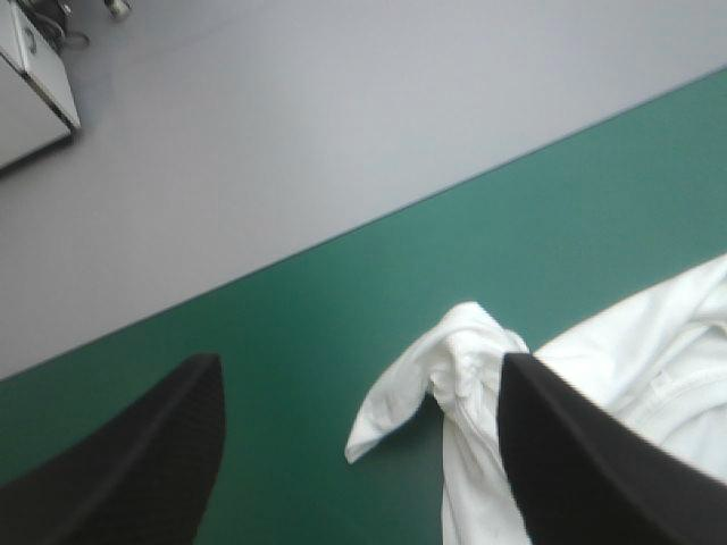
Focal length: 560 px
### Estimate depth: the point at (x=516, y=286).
It's roughly 46.9 cm from the lens.

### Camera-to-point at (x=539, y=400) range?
Roughly 9.6 cm from the viewpoint.

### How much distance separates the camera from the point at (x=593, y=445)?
I'd say 8.1 cm.

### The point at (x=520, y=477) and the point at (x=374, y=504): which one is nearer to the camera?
The point at (x=520, y=477) is the nearer one.

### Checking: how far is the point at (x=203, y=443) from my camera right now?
The depth is 10.6 cm.

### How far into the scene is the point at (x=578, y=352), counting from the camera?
Depth: 41.0 cm.

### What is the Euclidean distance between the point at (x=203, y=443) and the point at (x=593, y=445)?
Close to 6.8 cm.

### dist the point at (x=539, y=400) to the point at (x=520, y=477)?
Around 2.0 cm.

